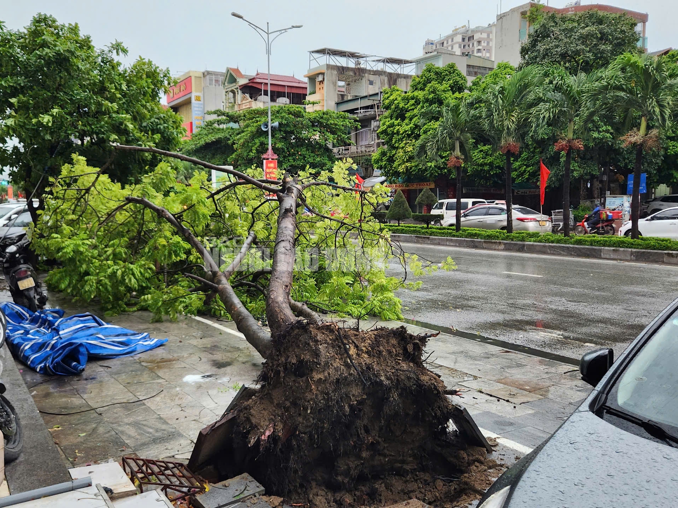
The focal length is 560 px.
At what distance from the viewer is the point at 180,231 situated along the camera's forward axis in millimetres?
5337

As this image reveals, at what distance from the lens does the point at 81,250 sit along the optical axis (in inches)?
277

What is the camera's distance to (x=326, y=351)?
9.61 feet

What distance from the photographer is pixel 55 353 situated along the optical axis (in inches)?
216

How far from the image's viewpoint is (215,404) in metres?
4.64

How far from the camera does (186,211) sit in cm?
687

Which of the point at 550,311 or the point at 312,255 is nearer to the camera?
the point at 312,255

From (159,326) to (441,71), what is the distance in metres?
29.3

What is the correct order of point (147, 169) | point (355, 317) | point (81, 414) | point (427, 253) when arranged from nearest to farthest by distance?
1. point (81, 414)
2. point (355, 317)
3. point (147, 169)
4. point (427, 253)

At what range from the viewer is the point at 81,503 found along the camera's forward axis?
2291mm

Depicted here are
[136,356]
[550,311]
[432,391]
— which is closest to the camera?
[432,391]

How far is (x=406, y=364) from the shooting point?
3128mm

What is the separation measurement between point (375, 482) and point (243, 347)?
11.8 ft

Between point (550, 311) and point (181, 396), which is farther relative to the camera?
point (550, 311)

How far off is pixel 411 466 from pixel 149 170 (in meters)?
10.5

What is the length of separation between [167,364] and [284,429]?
10.8ft

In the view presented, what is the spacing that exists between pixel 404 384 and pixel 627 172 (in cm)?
3194

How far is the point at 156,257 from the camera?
7.34 meters

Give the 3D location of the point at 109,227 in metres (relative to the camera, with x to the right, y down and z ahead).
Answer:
(-3.16, -0.36, 7.48)

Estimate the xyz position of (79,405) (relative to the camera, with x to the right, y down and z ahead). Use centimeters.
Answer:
(-220, 129, 459)

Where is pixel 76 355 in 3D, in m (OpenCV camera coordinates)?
(-2.70, 1.05, 5.58)

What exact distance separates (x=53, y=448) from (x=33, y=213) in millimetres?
9460

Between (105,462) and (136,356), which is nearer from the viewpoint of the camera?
(105,462)
